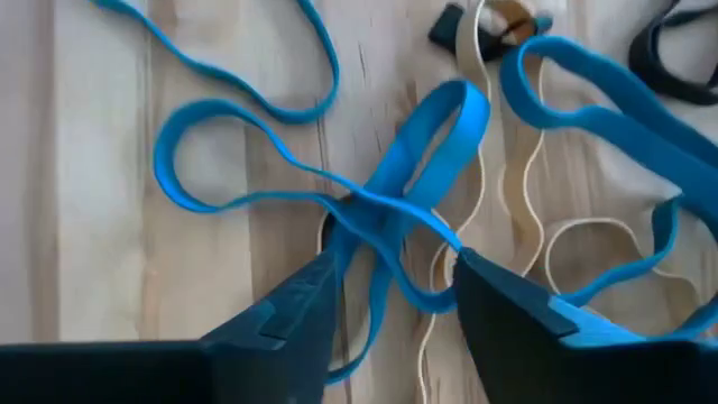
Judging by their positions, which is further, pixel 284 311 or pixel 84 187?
pixel 84 187

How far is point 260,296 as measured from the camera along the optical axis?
0.173 meters

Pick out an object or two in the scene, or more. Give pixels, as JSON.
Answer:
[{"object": "blue band", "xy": [387, 202]}]

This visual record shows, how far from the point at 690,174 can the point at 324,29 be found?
19.6 cm

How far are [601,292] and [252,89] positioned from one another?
200 millimetres

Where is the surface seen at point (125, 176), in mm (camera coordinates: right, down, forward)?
(-114, -13, 172)

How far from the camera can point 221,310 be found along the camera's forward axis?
171mm

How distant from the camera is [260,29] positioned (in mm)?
182

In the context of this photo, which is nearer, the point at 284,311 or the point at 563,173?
the point at 284,311

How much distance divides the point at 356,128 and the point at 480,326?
0.122 m

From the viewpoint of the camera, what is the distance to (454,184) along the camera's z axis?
174 millimetres

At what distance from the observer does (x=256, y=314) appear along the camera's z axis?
65 mm

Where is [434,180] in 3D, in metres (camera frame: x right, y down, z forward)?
(0.031, -0.010, 0.161)

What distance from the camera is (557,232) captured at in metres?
0.173

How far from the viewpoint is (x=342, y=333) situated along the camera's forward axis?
17.2 centimetres

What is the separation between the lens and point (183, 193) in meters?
0.167

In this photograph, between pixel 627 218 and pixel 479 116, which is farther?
pixel 627 218

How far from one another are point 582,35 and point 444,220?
0.429 feet
